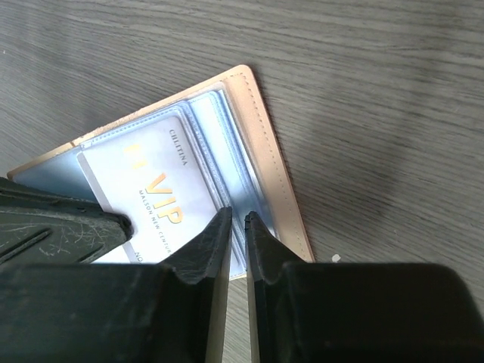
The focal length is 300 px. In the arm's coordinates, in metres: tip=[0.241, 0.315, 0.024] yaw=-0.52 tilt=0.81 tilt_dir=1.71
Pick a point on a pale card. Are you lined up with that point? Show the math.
Pale card: pixel (152, 188)
Going straight down, the gripper lands at: (237, 216)
Error right in the picture ≈ -0.036 m
Error up in the picture ≈ 0.014 m
Picture right, in the arm's axes = (cos(yaw), sin(yaw)) = (cos(-0.52), sin(-0.52)) = (0.868, -0.497)
Picture up, in the arm's axes = (-sin(yaw), cos(yaw)) = (0.497, 0.868)
Move = error right × picture right + error up × picture up = -0.036 × (0.868, -0.497) + 0.014 × (0.497, 0.868) = (-0.024, 0.030) m
Goal = tip + move = (0.241, 0.315) + (-0.024, 0.030) = (0.217, 0.345) m
Length of the move = √((-0.024)² + 0.030²) = 0.038 m
Lined up (within 0.02 m)? 0.038 ≥ 0.02, so no
